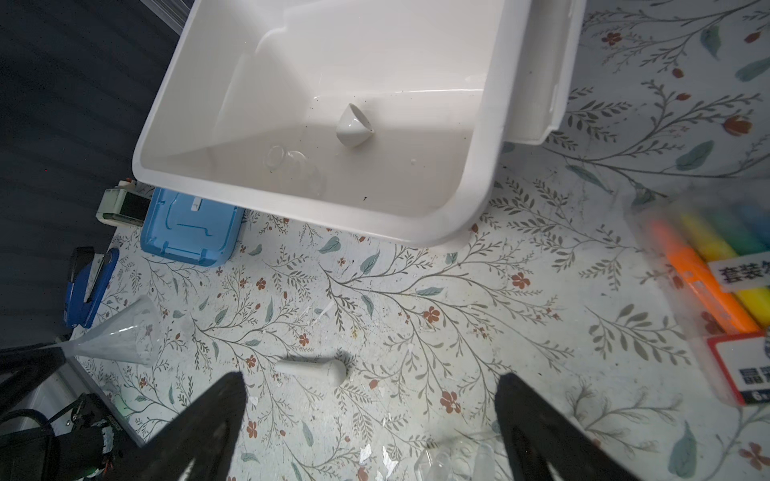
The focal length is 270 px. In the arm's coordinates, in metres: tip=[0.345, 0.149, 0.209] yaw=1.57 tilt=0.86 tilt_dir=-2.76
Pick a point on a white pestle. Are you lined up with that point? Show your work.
White pestle: pixel (330, 371)
Where the gripper would land if lowered vertically: (446, 348)
Error right in the picture ≈ -0.121 m
Error up in the picture ≈ -0.023 m
Picture right, in the arm's axes = (cos(yaw), sin(yaw)) = (cos(1.57), sin(1.57)) = (0.001, 1.000)
Picture up, in the arm's axes = (-sin(yaw), cos(yaw)) = (-1.000, 0.001)
Move = error right × picture right + error up × picture up = -0.121 × (0.001, 1.000) + (-0.023) × (-1.000, 0.001) = (0.023, -0.121) m
New position = tip + move = (0.345, 0.149) + (0.023, -0.121) = (0.368, 0.028) m
Length of the move = √(0.023² + (-0.121)²) = 0.123 m
Lined up (within 0.02 m)? 0.123 ≥ 0.02, so no
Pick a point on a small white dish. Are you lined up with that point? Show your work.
Small white dish: pixel (354, 127)
Where the gripper would land if lowered vertically: (446, 348)
Error right in the picture ≈ -0.084 m
Error up in the picture ≈ 0.240 m
Picture right, in the arm's axes = (cos(yaw), sin(yaw)) = (cos(1.57), sin(1.57)) = (0.001, 1.000)
Picture up, in the arm's axes = (-sin(yaw), cos(yaw)) = (-1.000, 0.001)
Move = error right × picture right + error up × picture up = -0.084 × (0.001, 1.000) + 0.240 × (-1.000, 0.001) = (-0.240, -0.084) m
New position = tip + move = (0.345, 0.149) + (-0.240, -0.084) = (0.105, 0.065) m
Length of the move = √((-0.240)² + (-0.084)²) = 0.254 m
Lined up (within 0.02 m)? 0.254 ≥ 0.02, so no
